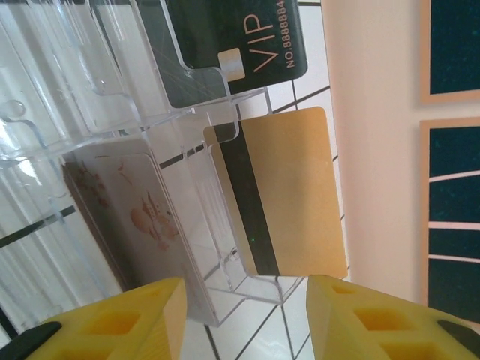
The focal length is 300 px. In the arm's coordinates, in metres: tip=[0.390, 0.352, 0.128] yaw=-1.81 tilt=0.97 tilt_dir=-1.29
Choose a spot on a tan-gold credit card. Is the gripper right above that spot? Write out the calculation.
Tan-gold credit card: at (292, 191)
Going straight down, the gripper lands at: (132, 257)
Gap right in the image ≈ 0.046 m
Gap up in the image ≈ 0.029 m
Image right, in the arm's axes = (cos(yaw), sin(yaw)) = (cos(-1.81), sin(-1.81)) = (-0.237, -0.972)
Image up, in the arm's axes = (-sin(yaw), cos(yaw)) = (0.972, -0.237)
Move = gap right · image right + gap up · image up = 0.046 · (-0.237, -0.972) + 0.029 · (0.972, -0.237) = (0.017, -0.052) m
Goal = tip + move = (0.390, 0.352) + (0.017, -0.052) = (0.407, 0.300) m
Distance to move = √(0.017² + (-0.052)²) = 0.055 m
Lined up (within 0.02 m)? 0.055 ≥ 0.02, so no
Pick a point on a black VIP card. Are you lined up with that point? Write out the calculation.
Black VIP card: at (234, 46)
Going straight down, the gripper lands at: (132, 257)
Gap right in the image ≈ 0.013 m
Gap up in the image ≈ 0.085 m
Image right, in the arm's axes = (cos(yaw), sin(yaw)) = (cos(-1.81), sin(-1.81)) = (-0.237, -0.972)
Image up, in the arm's axes = (-sin(yaw), cos(yaw)) = (0.972, -0.237)
Move = gap right · image right + gap up · image up = 0.013 · (-0.237, -0.972) + 0.085 · (0.972, -0.237) = (0.080, -0.033) m
Goal = tip + move = (0.390, 0.352) + (0.080, -0.033) = (0.470, 0.319) m
Distance to move = √(0.080² + (-0.033)²) = 0.087 m
Lined up (within 0.02 m)? 0.087 ≥ 0.02, so no
